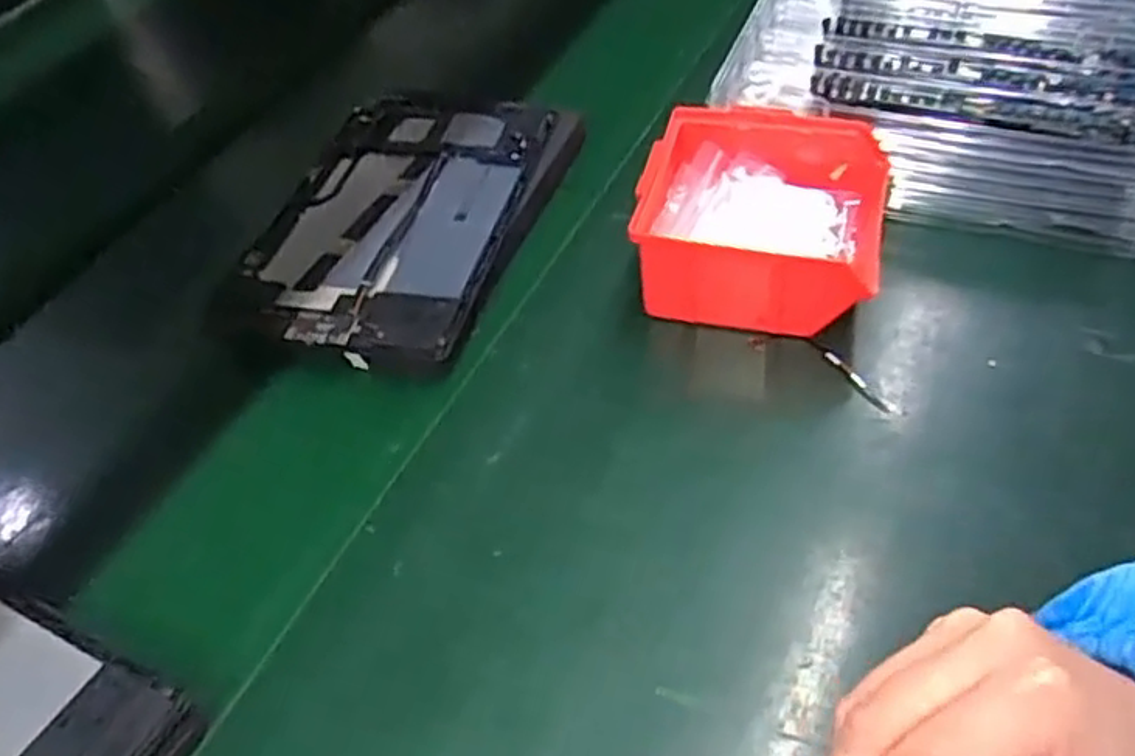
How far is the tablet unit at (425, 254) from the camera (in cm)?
60.5
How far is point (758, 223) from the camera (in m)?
0.51
